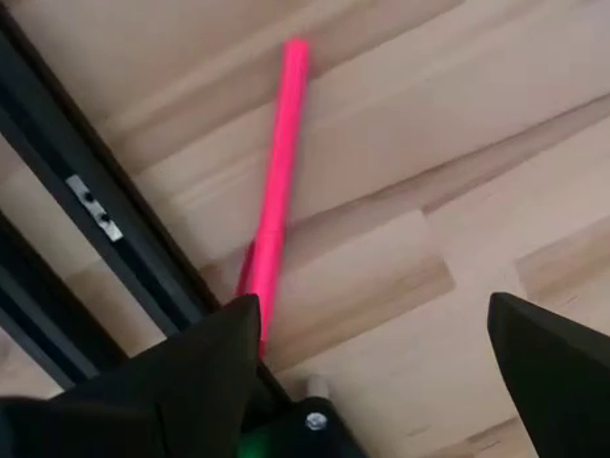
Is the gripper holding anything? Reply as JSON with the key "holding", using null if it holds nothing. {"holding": null}
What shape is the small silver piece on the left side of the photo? A narrow rectangle
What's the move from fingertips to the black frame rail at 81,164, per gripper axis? Move the gripper 109 mm left, 28 mm up and 65 mm forward.
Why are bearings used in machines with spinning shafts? They reduce friction and support the shaft so that it turns smoothly.
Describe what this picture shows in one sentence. A bright pink pen or marker lies on a light wooden surface beside black metal rails, with dark gripper fingers at the bottom and right edges.
